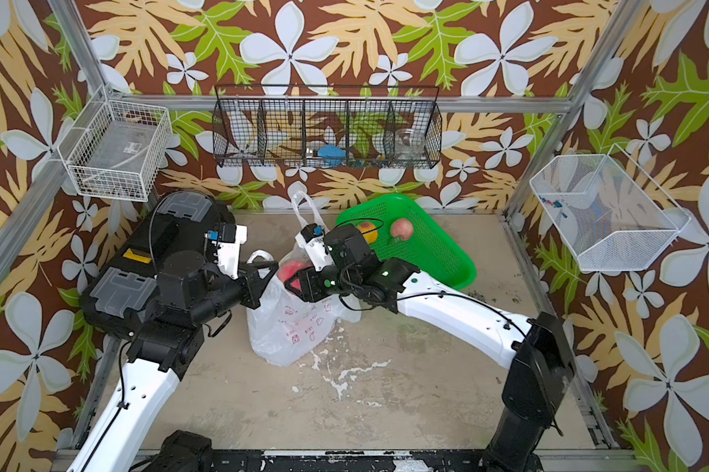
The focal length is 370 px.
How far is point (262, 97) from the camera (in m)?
0.948
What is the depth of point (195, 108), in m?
0.963
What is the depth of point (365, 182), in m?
1.178
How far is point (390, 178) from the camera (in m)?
1.174
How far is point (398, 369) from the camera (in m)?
0.901
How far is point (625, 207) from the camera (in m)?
0.797
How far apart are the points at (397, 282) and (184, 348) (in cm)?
33.0
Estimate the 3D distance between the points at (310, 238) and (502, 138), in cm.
70.6
